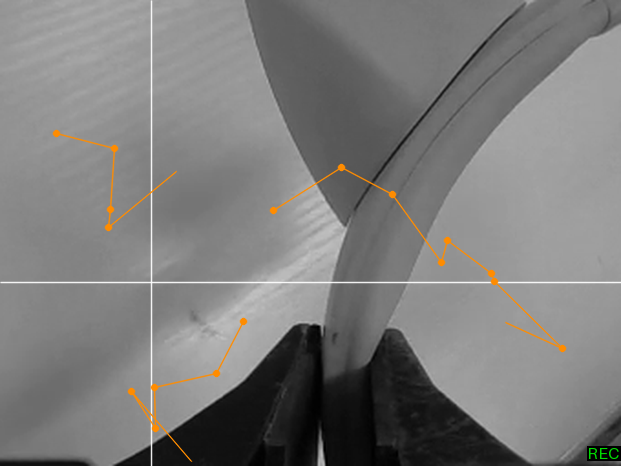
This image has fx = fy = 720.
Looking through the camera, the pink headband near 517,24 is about 0.116 m away.
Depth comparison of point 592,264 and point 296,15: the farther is point 592,264.
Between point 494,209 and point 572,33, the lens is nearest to point 572,33.
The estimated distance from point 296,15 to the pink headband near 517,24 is 0.038 m.
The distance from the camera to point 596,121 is 0.332 m.
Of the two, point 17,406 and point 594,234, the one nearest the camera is point 17,406.
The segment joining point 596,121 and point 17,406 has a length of 0.272 m.
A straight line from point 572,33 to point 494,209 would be 0.205 m long.
